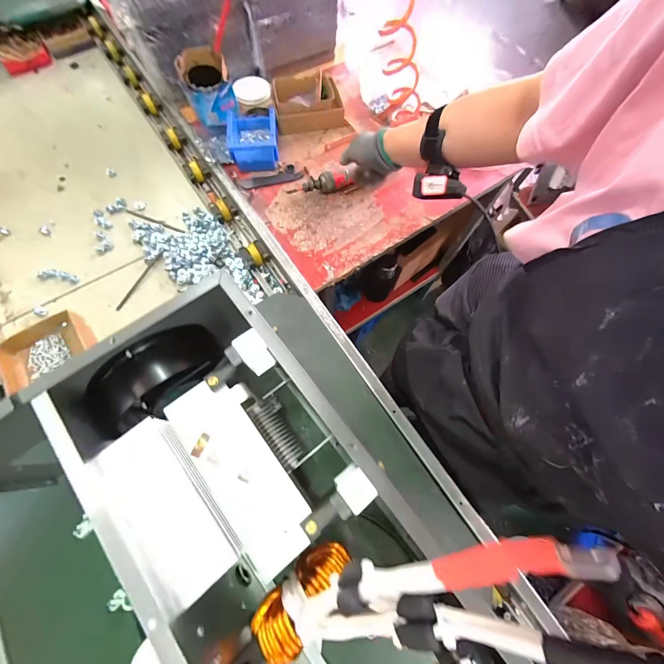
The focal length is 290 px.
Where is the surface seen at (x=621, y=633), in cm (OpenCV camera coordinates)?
(67.7, 70.5, 70.0)

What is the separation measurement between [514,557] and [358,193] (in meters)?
0.698

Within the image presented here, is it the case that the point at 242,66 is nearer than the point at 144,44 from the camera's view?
No

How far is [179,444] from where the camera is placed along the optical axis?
30.2 cm

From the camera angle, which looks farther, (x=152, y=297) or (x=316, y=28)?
(x=316, y=28)

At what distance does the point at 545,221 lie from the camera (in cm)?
20.8

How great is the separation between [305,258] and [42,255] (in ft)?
2.020

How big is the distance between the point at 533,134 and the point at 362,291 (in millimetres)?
858

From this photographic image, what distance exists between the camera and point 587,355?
6.32 inches

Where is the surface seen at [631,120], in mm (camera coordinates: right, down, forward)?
(181, -128, 179)

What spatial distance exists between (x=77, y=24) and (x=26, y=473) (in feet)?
4.556

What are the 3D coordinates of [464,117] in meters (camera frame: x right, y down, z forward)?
(0.159, -0.259, 0.355)

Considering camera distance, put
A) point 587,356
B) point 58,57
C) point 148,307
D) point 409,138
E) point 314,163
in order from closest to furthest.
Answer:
point 587,356
point 409,138
point 148,307
point 314,163
point 58,57

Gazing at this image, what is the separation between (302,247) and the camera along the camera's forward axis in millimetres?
630

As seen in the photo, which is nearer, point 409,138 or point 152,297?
point 409,138

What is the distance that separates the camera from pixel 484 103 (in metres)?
0.336

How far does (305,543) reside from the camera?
0.274 metres

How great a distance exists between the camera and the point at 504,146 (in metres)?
0.341

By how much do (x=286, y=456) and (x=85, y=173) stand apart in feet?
3.060

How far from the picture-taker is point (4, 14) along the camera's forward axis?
987mm

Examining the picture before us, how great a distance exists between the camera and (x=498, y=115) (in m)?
0.330

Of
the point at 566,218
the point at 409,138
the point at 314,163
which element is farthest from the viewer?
the point at 314,163

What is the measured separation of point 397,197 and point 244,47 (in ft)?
1.877
